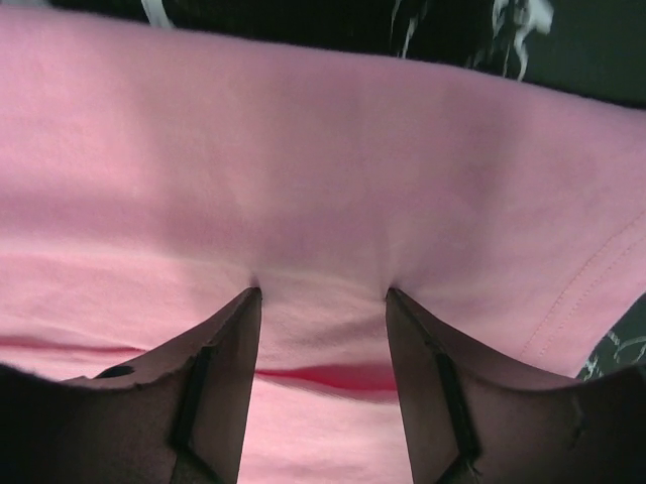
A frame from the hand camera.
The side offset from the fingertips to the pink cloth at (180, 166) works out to 4 centimeters left.
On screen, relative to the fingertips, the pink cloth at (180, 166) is higher.
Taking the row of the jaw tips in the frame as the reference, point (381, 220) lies above it.
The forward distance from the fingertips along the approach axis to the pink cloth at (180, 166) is 2 centimeters.
